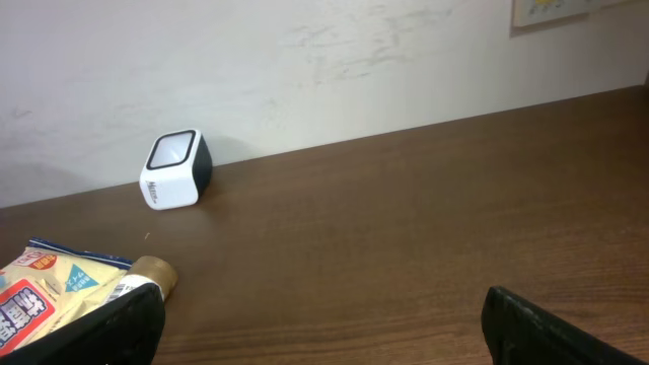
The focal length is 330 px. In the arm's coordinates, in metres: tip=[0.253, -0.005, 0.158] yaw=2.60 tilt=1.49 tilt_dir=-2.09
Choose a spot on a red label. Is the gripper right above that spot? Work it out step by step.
Red label: at (25, 305)
Spot straight below the gripper: below the image
Gap right in the image ≈ -0.282 m
Gap up in the image ≈ 0.126 m
Image right, in the arm's axes = (cos(yaw), sin(yaw)) = (cos(2.60), sin(2.60)) = (-0.857, 0.516)
Image up, in the arm's axes = (-sin(yaw), cos(yaw)) = (-0.516, -0.857)
Move = gap right × image right + gap up × image up = -0.282 × (-0.857, 0.516) + 0.126 × (-0.516, -0.857) = (0.177, -0.253) m
Target = tip + move = (0.253, -0.005) + (0.177, -0.253) = (0.430, -0.258) m
Length of the move = √(0.177² + (-0.253)²) = 0.309 m
Lined up (within 0.02 m)? 0.309 ≥ 0.02, so no
